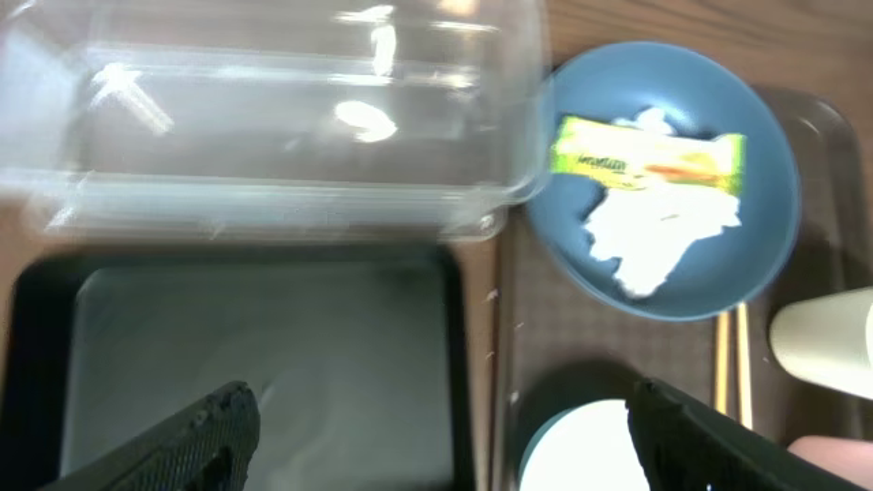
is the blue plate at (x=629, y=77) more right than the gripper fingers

Yes

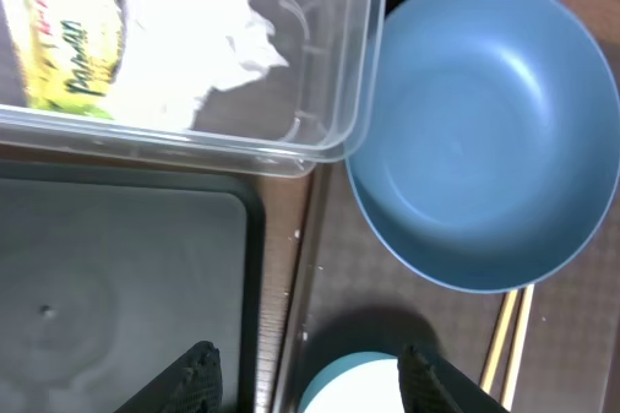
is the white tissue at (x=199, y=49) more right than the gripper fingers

No

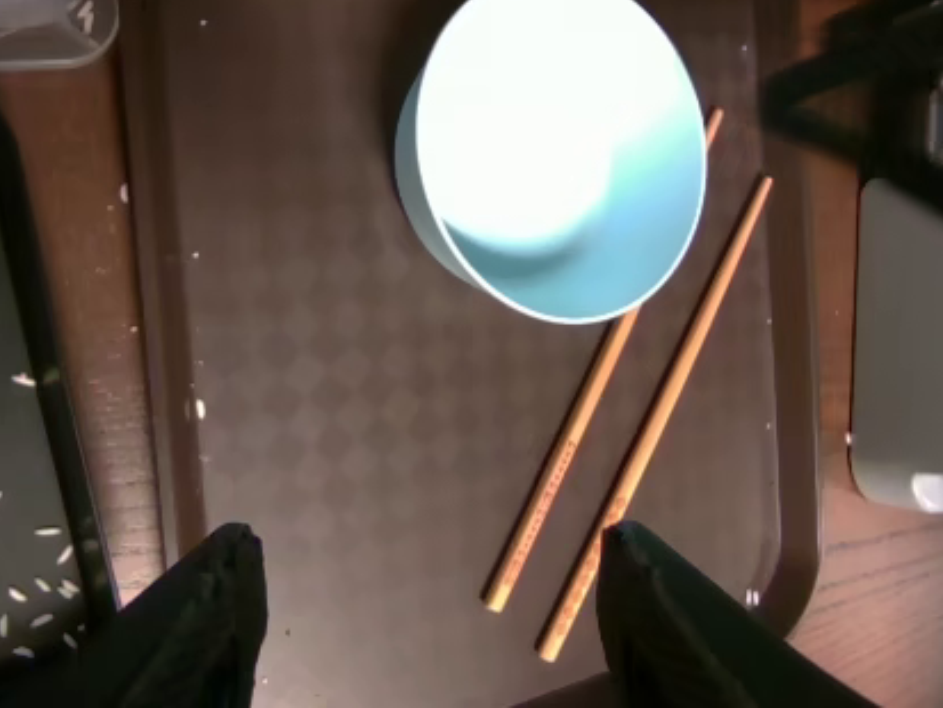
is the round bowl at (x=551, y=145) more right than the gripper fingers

Yes

